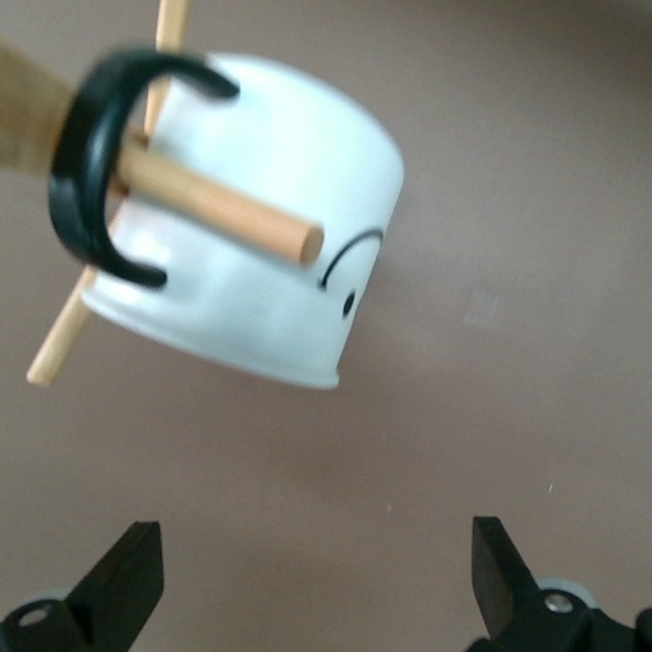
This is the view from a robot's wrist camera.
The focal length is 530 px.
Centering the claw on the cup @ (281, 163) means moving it 1 cm left and 11 cm up.
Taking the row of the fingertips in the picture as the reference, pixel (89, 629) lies below it.
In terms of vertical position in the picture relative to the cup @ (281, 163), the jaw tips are further down.
